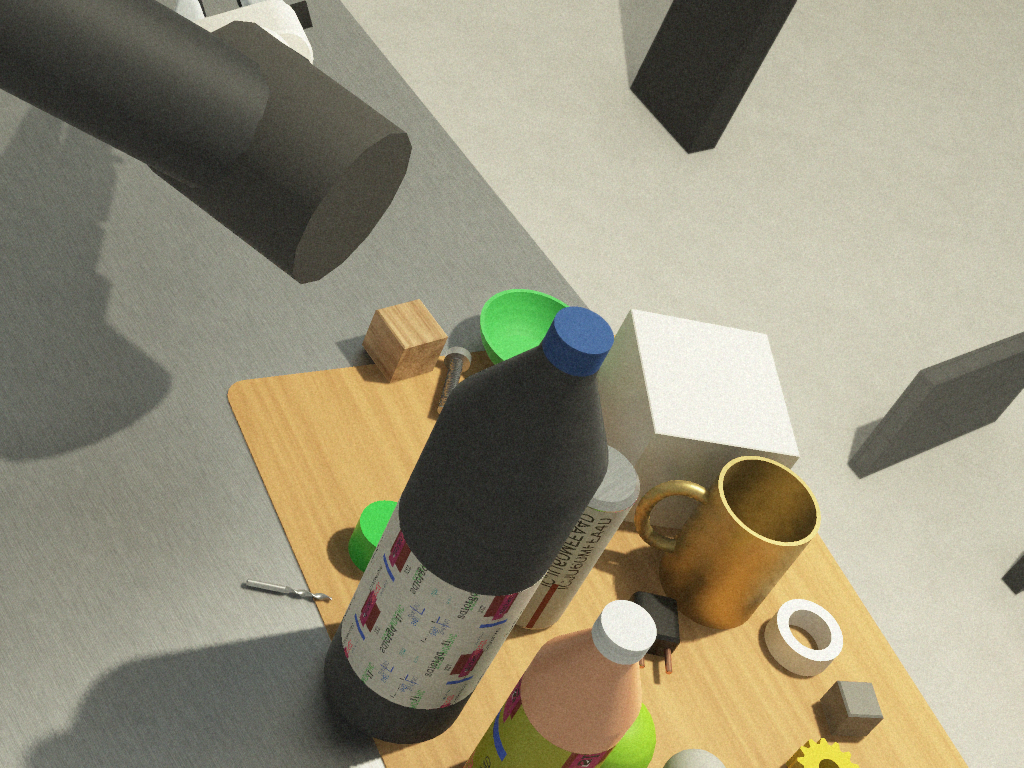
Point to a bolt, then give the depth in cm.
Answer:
(455, 367), 112.8 cm

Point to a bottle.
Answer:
(573,696)

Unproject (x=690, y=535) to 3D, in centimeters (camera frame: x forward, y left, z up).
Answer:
(104.5, -11.7, -9.9)

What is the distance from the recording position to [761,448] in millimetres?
1059

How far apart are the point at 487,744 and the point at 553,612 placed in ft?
0.459

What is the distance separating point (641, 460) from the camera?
41.52 inches

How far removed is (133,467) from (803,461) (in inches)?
67.58

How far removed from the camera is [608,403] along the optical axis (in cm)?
112.1

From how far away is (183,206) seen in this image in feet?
3.822

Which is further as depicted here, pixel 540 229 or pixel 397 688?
pixel 540 229

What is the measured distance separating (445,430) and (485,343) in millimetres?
361

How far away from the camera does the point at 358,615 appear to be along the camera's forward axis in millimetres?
887

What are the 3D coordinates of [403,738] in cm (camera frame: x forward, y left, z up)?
(92.2, 6.3, -20.5)

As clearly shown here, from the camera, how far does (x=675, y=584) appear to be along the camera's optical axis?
1062mm

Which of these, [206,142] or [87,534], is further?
[87,534]

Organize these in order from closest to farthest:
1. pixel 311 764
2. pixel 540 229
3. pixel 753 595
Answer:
1. pixel 311 764
2. pixel 753 595
3. pixel 540 229

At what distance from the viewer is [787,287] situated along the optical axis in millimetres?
2852

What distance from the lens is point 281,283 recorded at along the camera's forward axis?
45.15 inches

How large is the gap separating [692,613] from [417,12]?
7.119 feet
